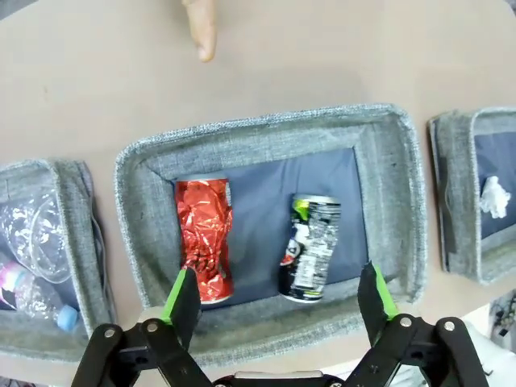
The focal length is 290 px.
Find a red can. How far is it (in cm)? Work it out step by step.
Position in the image: (204, 238)
Opposite edges: (201, 179), (212, 303)
Span in the image = √((212 - 201)² + (303 - 179)²) = 124 px
True span ≈ 12.3 cm
Depth = focal length · true span / span in the image = 290 · 12.3 / 124 = 28.8 cm
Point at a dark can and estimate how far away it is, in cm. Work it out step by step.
Position in the image: (311, 246)
Opposite edges: (298, 302), (320, 196)
Span in the image = √((320 - 298)² + (302 - 196)²) = 108 px
True span ≈ 11.0 cm
Depth = focal length · true span / span in the image = 290 · 11.0 / 108 = 29.5 cm
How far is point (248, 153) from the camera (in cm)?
31.2
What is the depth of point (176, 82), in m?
0.311
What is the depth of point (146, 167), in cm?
28.6
